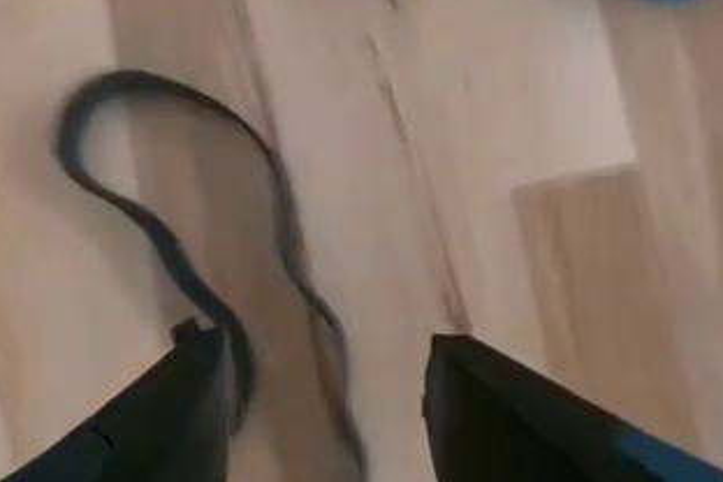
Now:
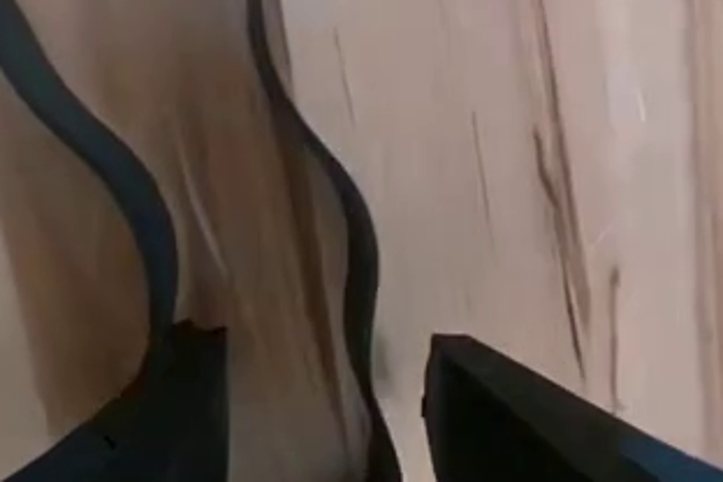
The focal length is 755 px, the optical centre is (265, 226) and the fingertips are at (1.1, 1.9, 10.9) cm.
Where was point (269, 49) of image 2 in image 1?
[294, 254]
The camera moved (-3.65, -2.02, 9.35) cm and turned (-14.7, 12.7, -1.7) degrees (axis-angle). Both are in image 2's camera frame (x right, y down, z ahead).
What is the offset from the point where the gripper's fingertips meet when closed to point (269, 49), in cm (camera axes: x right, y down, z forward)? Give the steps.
In image 1: (294, 254)
Lens distortion: small
With the camera's turn undone = (294, 254) rotated by (14.7, -12.7, 1.7) degrees = (125, 54)
Shift in x = 125 - 269 = -144 px
Pixels from centre = 125 - 265 = -140 px
Depth = (focal length * move right - pixels from centre * move ahead) / shift = (755 * (-3.65) - (-140) * 9.35) / (-144) = (-2755.75 - (-1309)) / (-144) = -1446.75 / (-144) = 10.0 cm
Right of the camera = (x - centre x) * depth / focal length = (269 - 265) * 10.0 / 755 = 0.1 cm
Down from the camera = (y - centre y) * depth / focal length = (49 - 226) * 10.0 / 755 = -2.3 cm
From the fingertips = (right, down, depth) - fingertips = (0.1, -2.3, 10.0) - (1.1, 1.9, 10.9) = (-1.0, -4.2, -0.9) cm
Would closing now pinch that exact spot? no
